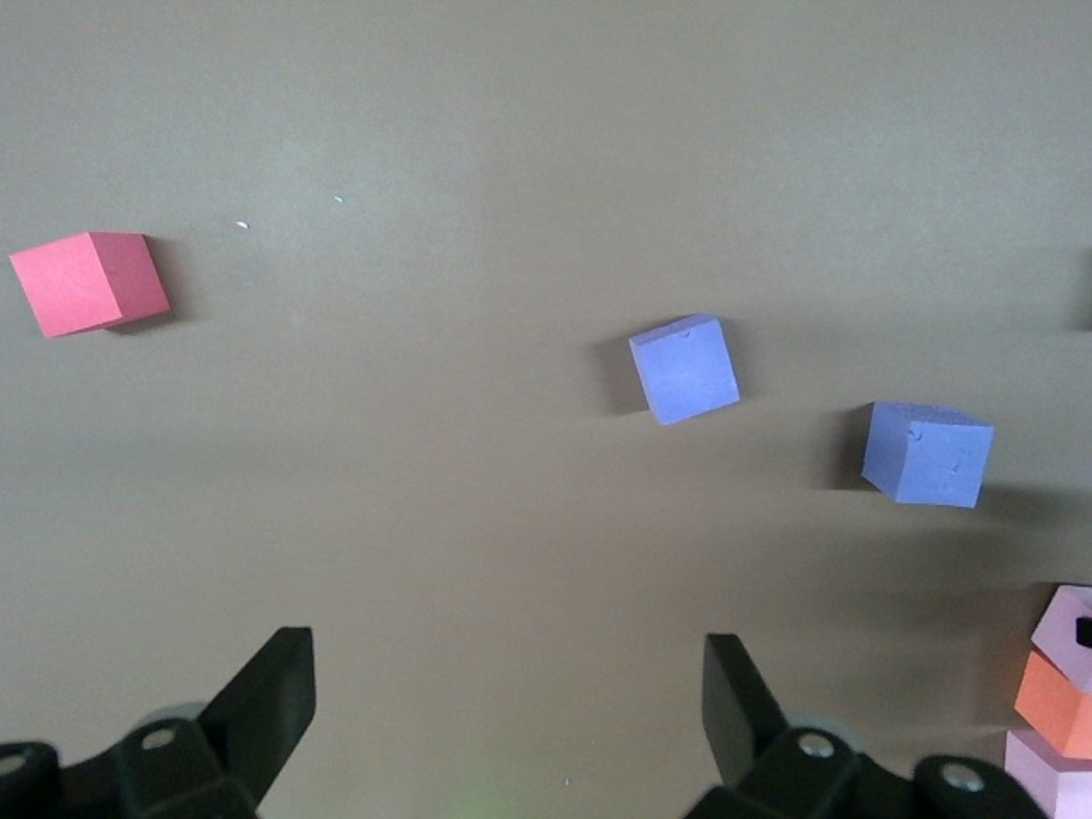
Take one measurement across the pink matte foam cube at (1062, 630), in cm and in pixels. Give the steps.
Real size ~ 7.0 cm
Opposite edges: (1062, 586), (1062, 671)
Size in the image = 671 - 586 = 85 px
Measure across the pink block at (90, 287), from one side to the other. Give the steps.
Real size ~ 6.2 cm
Opposite edges: (77, 236), (101, 327)
Size in the image = sqrt((101 - 77)**2 + (327 - 236)**2) = 94 px
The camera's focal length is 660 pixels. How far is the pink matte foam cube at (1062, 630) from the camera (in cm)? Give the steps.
Depth = focal length * real size / size in the image = 660 * 7.0 / 85 = 54.4 cm
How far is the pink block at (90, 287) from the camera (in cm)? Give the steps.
Depth = focal length * real size / size in the image = 660 * 6.2 / 94 = 43.5 cm
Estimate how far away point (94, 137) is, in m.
0.484
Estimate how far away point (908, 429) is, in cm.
46.7
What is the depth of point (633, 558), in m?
0.559
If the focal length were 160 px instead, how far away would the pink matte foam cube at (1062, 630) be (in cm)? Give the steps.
Depth = focal length * real size / size in the image = 160 * 7.0 / 85 = 13.2 cm
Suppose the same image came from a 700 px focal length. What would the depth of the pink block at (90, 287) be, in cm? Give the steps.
Depth = focal length * real size / size in the image = 700 * 6.2 / 94 = 46.2 cm
